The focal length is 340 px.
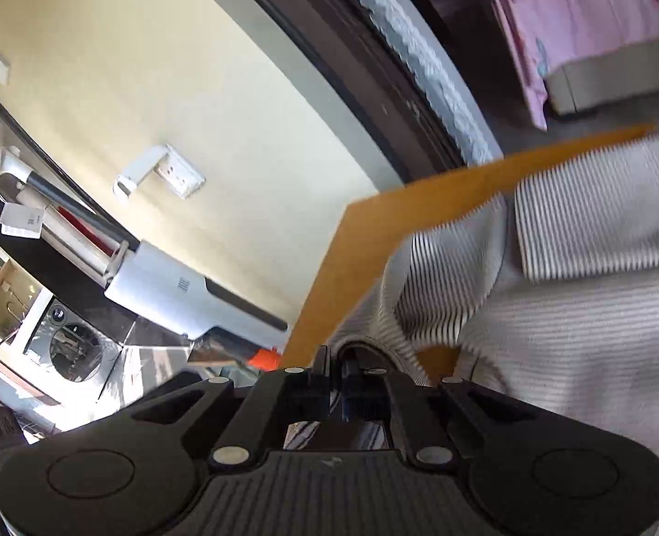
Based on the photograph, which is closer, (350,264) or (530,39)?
(350,264)

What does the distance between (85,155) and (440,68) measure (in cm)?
84.1

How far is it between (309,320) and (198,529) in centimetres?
33.0

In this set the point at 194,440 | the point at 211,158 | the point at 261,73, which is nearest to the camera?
the point at 194,440

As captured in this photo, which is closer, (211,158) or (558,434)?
(558,434)

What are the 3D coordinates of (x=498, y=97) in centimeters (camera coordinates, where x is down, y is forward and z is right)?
(-75.4, 125.1, 74.3)

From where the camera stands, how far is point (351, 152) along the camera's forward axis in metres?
0.553

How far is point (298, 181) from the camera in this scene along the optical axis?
0.573 metres

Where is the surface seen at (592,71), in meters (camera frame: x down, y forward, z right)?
(-0.651, 0.742, 0.865)

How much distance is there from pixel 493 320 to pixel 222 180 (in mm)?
549

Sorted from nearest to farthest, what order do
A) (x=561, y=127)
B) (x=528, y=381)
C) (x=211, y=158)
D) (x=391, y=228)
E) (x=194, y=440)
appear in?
(x=194, y=440), (x=528, y=381), (x=391, y=228), (x=211, y=158), (x=561, y=127)

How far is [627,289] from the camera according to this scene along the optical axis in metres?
0.132

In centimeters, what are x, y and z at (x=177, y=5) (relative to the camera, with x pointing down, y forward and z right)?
(-36.7, 34.1, -21.3)

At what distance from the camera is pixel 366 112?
0.534m

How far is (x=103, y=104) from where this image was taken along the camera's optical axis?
0.498 metres

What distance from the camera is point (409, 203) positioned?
36.7cm

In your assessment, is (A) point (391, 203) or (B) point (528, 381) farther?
(A) point (391, 203)

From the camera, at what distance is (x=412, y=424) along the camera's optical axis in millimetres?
66

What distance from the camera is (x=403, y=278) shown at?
24.4 cm

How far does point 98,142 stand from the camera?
0.577m

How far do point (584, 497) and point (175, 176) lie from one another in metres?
0.713

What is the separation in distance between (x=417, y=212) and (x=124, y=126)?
1.848ft

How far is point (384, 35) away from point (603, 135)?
528mm
